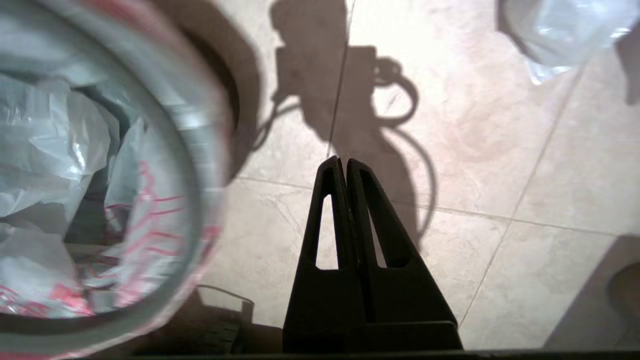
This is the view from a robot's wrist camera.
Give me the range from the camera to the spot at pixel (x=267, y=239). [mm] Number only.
543
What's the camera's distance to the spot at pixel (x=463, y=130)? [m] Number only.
0.444
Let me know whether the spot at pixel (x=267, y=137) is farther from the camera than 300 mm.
Yes
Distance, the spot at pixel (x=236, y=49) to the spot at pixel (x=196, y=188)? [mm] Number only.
250
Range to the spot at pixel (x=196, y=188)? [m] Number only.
0.238
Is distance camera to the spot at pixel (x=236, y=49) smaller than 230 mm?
No
